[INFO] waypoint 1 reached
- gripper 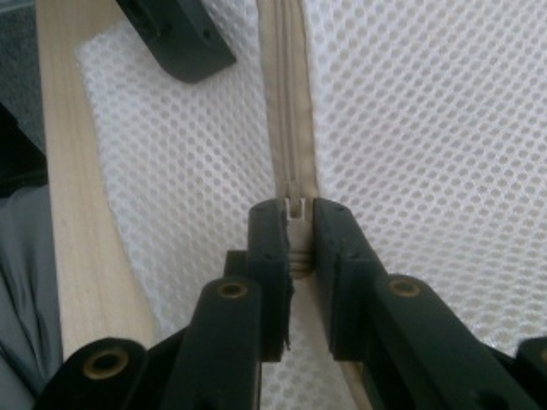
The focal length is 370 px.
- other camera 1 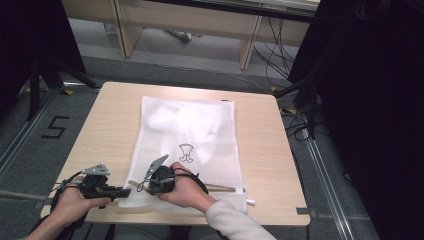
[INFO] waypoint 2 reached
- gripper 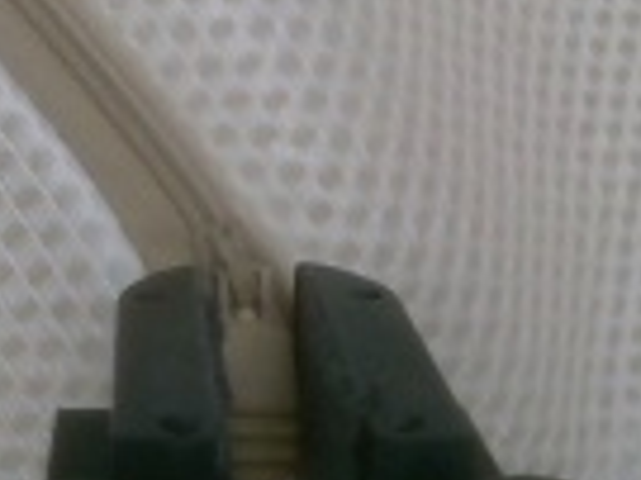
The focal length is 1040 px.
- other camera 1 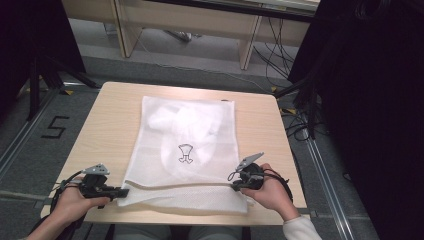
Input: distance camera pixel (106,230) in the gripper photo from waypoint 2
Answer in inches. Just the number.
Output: 3.8
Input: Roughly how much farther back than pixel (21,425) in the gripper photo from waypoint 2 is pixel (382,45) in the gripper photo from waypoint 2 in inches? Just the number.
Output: 1.2
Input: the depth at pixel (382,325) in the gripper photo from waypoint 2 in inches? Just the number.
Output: 3.5
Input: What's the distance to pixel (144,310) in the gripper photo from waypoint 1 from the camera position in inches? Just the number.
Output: 5.1
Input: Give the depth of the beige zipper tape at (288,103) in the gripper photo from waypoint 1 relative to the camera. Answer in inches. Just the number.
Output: 4.2
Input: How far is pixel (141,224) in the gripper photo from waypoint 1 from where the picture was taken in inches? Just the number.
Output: 5.4
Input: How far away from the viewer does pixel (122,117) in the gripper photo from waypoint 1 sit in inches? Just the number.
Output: 5.7
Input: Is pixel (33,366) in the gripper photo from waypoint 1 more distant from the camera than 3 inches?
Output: yes
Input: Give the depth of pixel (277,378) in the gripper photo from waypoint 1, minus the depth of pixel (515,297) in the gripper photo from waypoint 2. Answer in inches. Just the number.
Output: -1.1
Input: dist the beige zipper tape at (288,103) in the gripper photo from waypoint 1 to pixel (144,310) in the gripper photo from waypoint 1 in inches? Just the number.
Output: 3.4
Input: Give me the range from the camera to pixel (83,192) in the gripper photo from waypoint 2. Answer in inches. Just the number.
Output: 3.8
